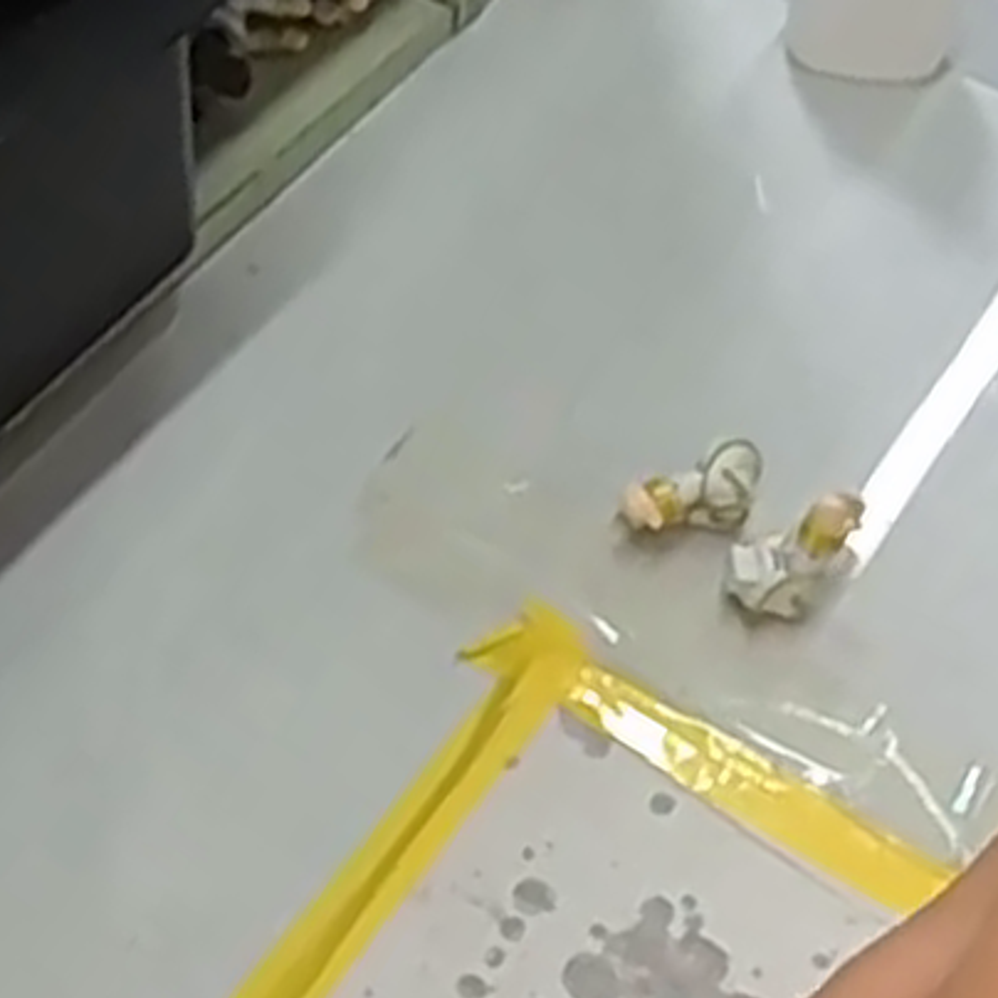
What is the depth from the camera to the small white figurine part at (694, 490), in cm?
37.1
